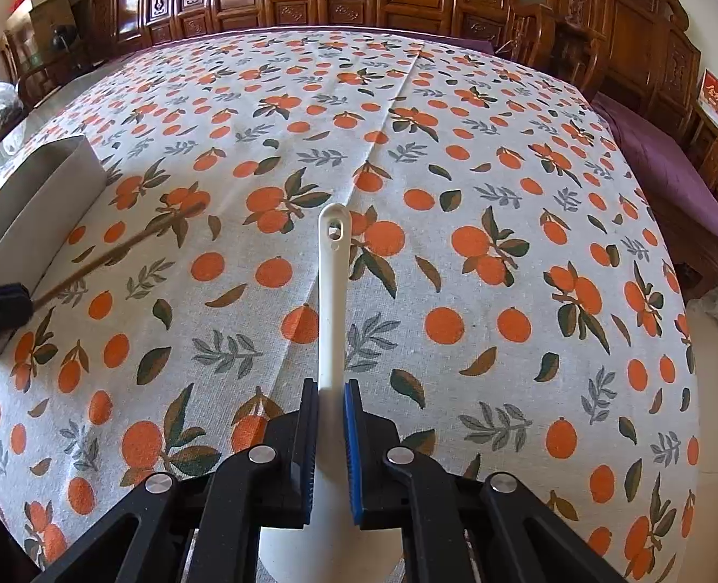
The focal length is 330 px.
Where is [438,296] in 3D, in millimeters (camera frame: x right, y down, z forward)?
(43, 2, 177)

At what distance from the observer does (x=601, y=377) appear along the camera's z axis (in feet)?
0.500

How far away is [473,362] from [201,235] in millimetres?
179

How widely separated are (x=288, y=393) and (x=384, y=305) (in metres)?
0.066

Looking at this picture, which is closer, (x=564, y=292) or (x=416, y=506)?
(x=416, y=506)

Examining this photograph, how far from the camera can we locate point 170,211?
0.691 ft

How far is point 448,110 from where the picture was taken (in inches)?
11.85

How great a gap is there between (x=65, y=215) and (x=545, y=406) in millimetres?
365

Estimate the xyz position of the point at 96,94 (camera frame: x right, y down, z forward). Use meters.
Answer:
(-0.507, -0.410, 0.419)

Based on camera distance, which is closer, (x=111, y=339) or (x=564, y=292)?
(x=111, y=339)

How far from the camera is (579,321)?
0.172m

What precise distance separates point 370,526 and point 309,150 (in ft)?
0.828

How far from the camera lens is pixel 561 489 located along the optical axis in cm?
12.0

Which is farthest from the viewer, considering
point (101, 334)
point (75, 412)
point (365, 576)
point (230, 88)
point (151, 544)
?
point (230, 88)

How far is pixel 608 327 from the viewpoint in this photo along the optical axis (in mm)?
170

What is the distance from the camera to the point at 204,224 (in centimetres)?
20.2

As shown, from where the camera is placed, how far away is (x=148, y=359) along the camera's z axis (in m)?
0.150

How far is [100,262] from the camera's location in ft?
0.608

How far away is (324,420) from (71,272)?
223 millimetres

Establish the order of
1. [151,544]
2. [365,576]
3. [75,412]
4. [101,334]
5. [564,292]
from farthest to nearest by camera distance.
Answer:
[564,292], [101,334], [75,412], [365,576], [151,544]

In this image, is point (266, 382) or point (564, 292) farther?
point (564, 292)

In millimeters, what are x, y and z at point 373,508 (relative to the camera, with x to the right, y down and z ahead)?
(4, 50, 65)

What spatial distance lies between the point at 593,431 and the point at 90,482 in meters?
0.270
